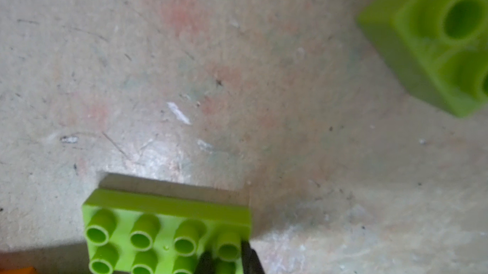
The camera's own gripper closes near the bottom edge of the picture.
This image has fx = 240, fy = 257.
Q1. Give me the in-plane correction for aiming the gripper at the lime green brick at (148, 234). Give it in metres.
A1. 0.028 metres left, 0.018 metres up.

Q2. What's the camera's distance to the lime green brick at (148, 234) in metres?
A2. Around 0.086 metres.

